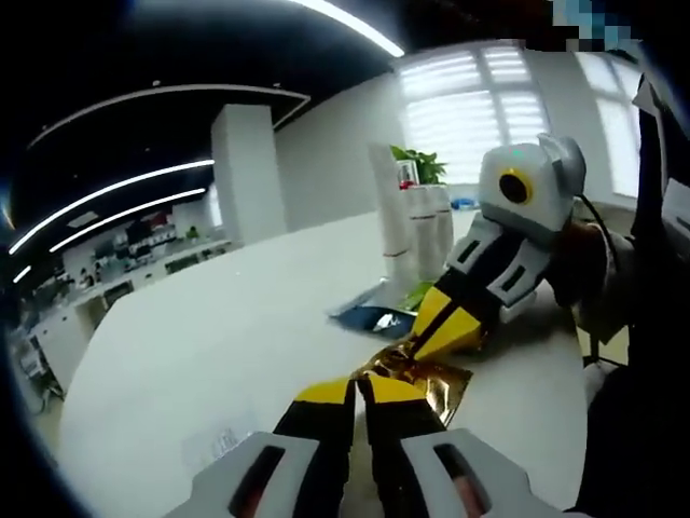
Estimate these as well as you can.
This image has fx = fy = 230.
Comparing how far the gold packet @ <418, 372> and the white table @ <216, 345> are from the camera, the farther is the white table.
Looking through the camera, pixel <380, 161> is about 0.269 meters away.
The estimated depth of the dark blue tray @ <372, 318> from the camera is 0.215 meters.
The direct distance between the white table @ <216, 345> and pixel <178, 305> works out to 0.249 meters.
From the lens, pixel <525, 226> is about 0.132 meters away.
